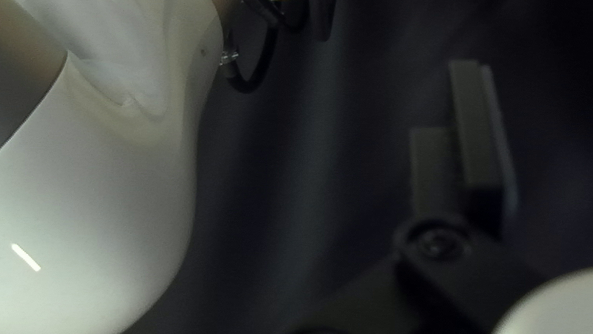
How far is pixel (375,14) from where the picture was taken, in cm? 88.5 cm
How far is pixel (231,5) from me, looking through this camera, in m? 0.386 m
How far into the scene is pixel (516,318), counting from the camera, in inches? 3.0 in
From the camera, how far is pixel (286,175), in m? 0.734 m
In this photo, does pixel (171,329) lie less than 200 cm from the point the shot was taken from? Yes
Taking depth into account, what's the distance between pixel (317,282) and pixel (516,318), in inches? 22.4 in
